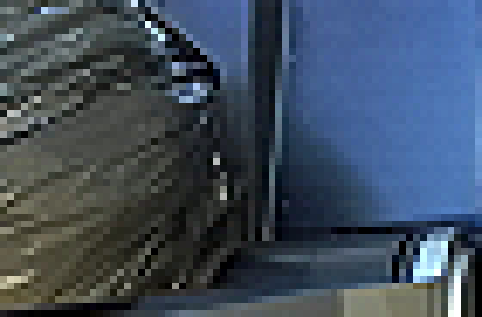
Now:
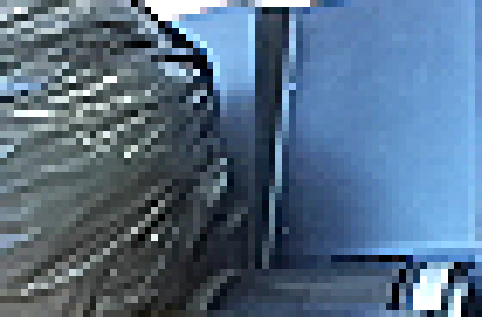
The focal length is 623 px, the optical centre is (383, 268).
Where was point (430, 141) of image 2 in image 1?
[429, 109]
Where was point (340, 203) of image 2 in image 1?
[340, 174]
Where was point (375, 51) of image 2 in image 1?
[372, 19]
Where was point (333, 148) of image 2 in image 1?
[332, 119]
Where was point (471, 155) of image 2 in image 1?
[471, 122]
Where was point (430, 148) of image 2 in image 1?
[429, 116]
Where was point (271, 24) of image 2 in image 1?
out of view
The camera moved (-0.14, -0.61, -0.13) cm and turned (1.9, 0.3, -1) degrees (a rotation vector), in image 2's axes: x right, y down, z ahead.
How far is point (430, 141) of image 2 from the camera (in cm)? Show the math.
Same point in image 1: (429, 109)
Lens distortion: small
Without the rotation = (429, 109) rotated by (-1.9, -0.3, 1) degrees = (428, 132)
Shift in y = 132 - 141 = -9 px, too small to triangulate
Depth by eye ~ 47.0 cm
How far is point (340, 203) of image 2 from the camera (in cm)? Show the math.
Same point in image 1: (340, 174)
Lens distortion: small
Without the rotation = (340, 174) rotated by (-1.9, -0.3, 1) degrees = (338, 194)
Shift in y = 194 - 203 = -9 px, too small to triangulate
Depth by eye ~ 49.3 cm
